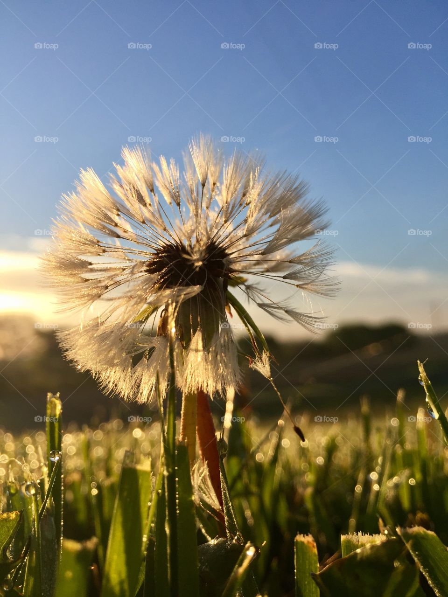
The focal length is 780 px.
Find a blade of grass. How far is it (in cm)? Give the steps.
Location: (52, 462)
Edges: (53, 394), (59, 548)
Span in the image = sqrt((59 - 53)**2 + (548 - 394)**2) = 154 px
Real span ~ 2.2 cm
Depth = focal length * real span / span in the image = 780 * 2.2 / 154 = 11.1 cm
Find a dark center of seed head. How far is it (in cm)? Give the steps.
Location: (187, 265)
Edges: (145, 268), (226, 262)
Span in the image = sqrt((226 - 145)**2 + (268 - 262)**2) = 81 px
Real span ~ 1.3 cm
Depth = focal length * real span / span in the image = 780 * 1.3 / 81 = 12.5 cm
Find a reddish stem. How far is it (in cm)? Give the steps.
Location: (209, 446)
Edges: (199, 390), (224, 527)
Span in the image = sqrt((224 - 199)**2 + (527 - 390)**2) = 139 px
Real span ~ 2.0 cm
Depth = focal length * real span / span in the image = 780 * 2.0 / 139 = 11.2 cm
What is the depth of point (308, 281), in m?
0.136
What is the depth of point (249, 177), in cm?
13.7
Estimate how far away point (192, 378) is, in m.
0.117
